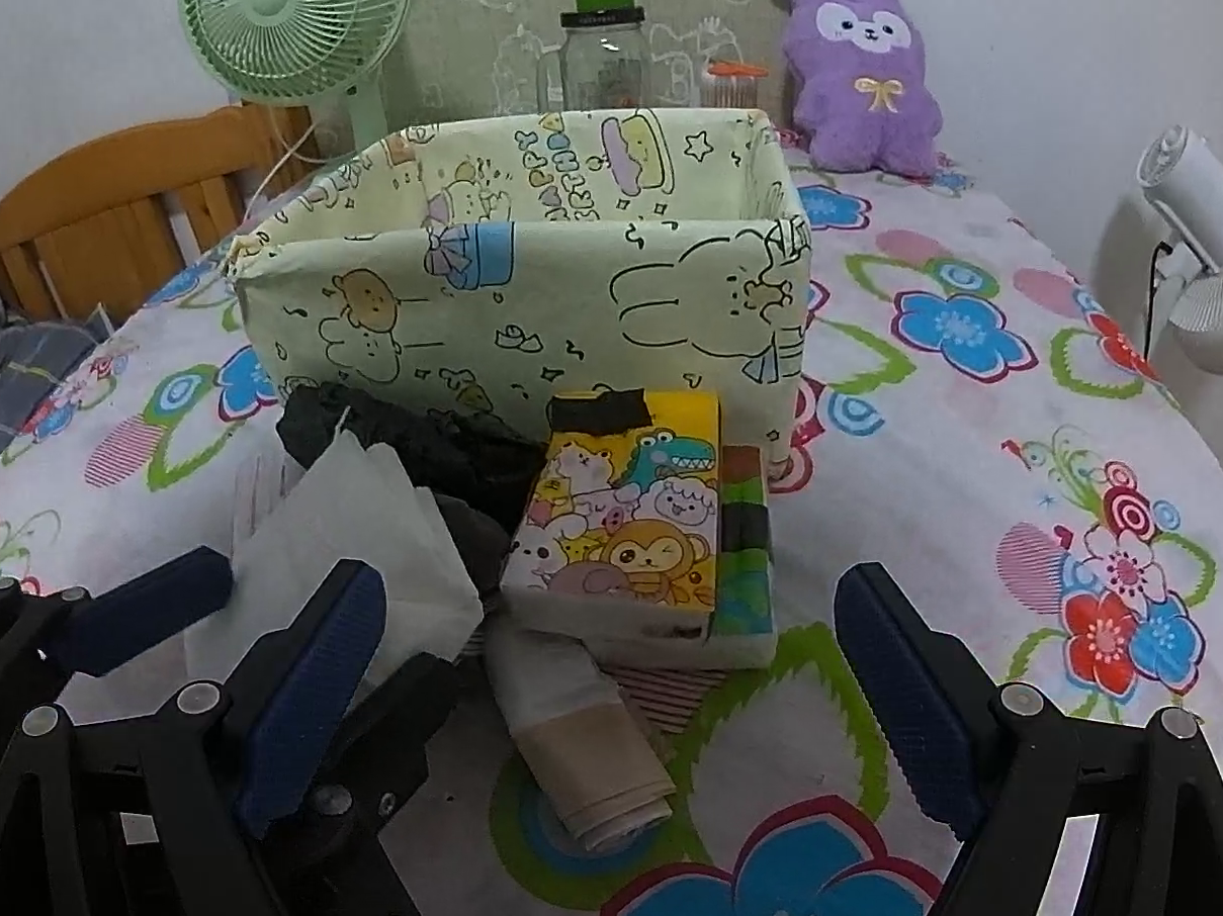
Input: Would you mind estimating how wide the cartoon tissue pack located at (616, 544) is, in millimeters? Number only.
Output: 48
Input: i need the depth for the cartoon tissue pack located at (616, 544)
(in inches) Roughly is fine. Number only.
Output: 6
